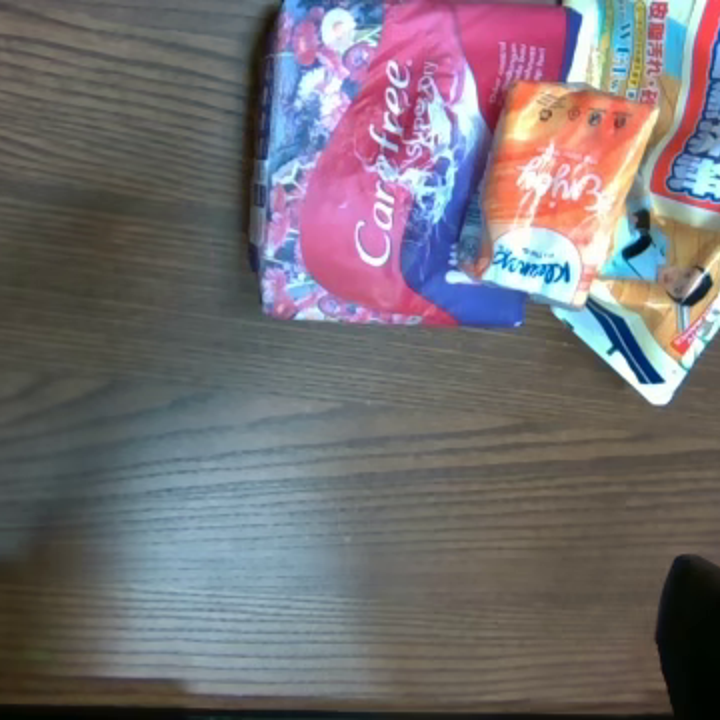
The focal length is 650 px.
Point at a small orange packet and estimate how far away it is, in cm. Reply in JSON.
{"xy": [575, 131], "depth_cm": 22.8}
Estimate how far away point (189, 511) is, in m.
0.351
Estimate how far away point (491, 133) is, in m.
0.252
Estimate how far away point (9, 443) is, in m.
0.327
